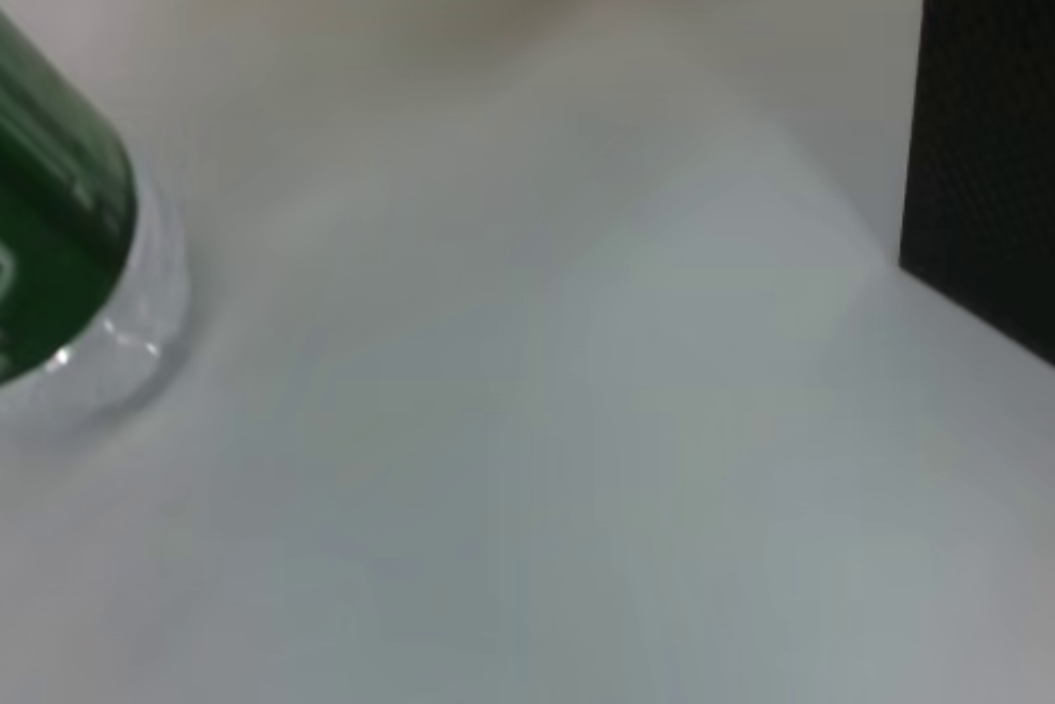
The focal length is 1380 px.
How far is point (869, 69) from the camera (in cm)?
25.4
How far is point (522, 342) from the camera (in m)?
0.249
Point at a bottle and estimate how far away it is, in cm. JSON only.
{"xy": [44, 258], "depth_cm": 21.2}
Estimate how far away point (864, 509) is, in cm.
23.3
